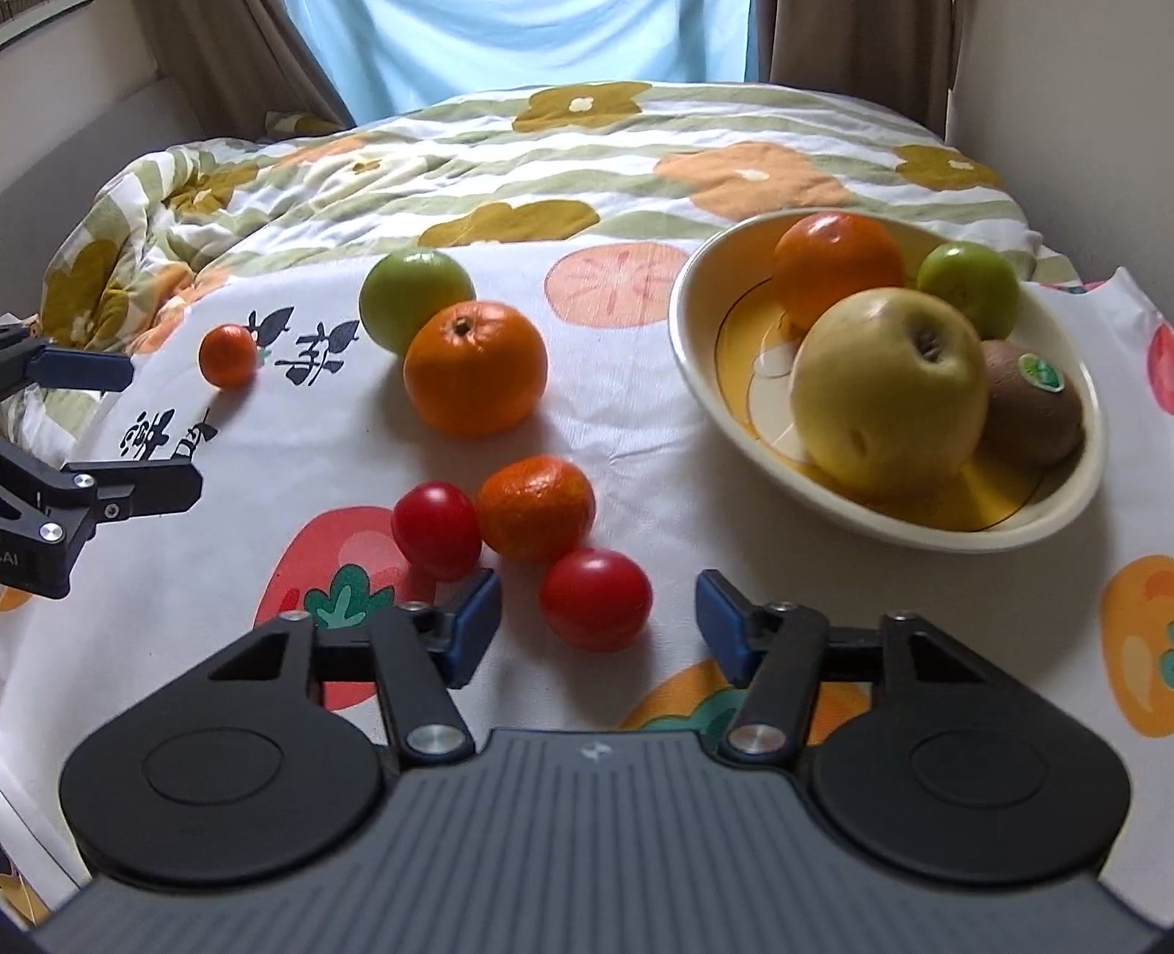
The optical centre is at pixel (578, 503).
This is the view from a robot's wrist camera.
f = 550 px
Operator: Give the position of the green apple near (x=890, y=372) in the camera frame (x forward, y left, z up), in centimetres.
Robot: (14.3, -8.7, 2.3)
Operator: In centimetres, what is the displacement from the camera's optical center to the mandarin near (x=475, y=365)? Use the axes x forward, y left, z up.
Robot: (19.7, 4.3, 3.1)
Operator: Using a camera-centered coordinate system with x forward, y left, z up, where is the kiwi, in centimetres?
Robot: (15.6, -16.5, 1.4)
